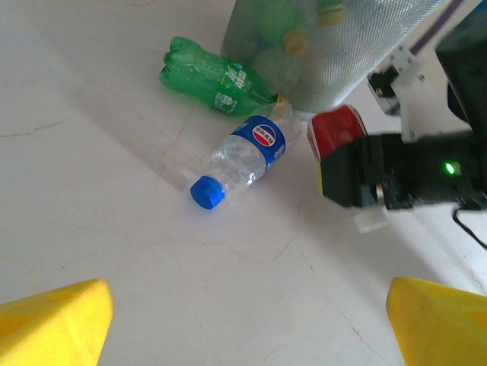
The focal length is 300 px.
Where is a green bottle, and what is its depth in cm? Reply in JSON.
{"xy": [229, 87], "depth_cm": 35.0}
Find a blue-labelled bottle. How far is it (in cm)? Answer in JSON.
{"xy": [249, 152], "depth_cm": 30.1}
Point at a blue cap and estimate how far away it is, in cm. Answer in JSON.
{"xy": [207, 191], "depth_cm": 28.1}
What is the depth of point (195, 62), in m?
0.347
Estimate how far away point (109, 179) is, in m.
0.283
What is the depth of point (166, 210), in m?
0.288
